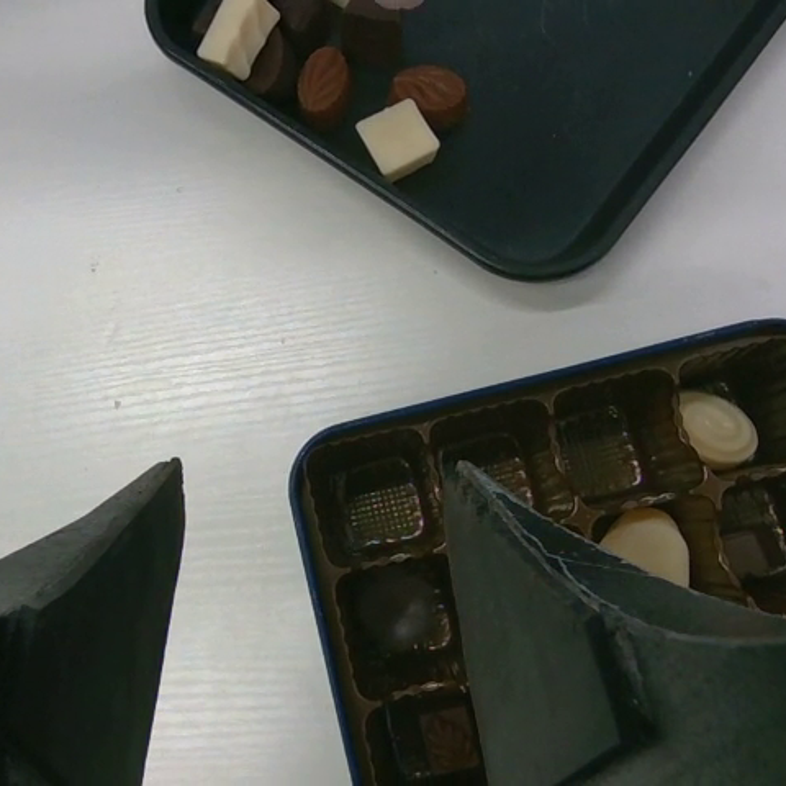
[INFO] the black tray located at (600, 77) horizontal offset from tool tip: Right 13 centimeters
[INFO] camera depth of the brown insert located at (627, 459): 27 centimeters
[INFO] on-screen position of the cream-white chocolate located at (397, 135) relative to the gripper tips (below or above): Above
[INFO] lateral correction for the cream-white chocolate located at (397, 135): Right
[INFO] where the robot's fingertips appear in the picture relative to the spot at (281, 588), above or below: Above
